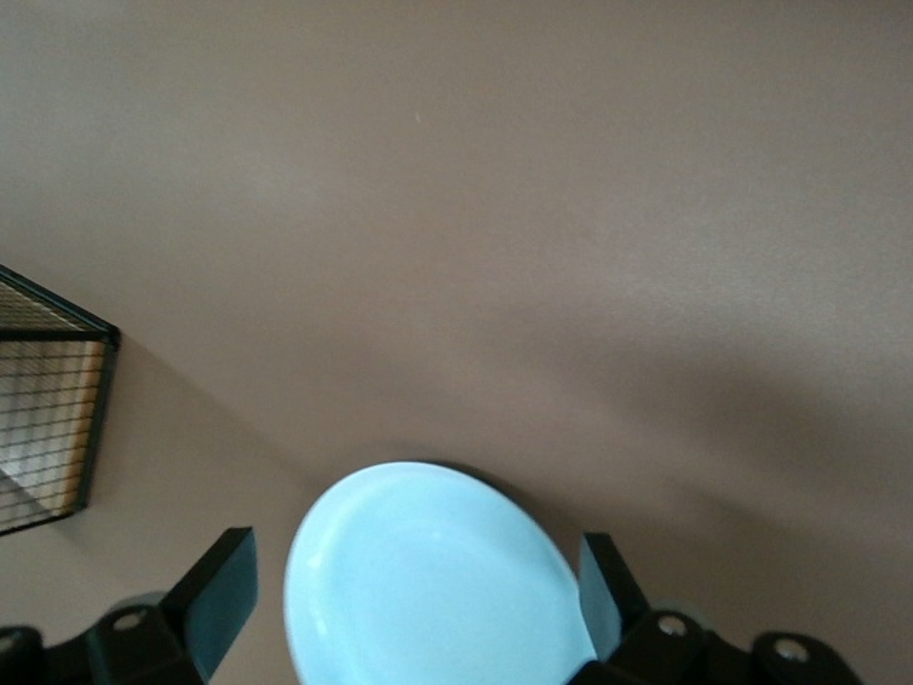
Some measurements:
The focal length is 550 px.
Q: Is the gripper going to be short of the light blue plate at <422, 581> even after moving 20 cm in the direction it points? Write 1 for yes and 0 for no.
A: 0
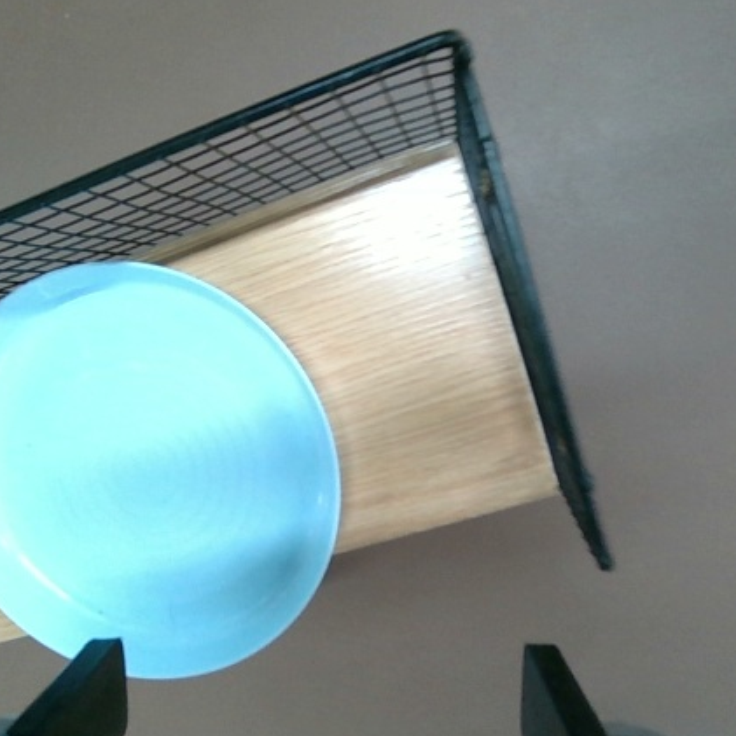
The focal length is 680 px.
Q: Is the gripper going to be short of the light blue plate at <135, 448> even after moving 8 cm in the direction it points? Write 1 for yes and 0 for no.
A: 1
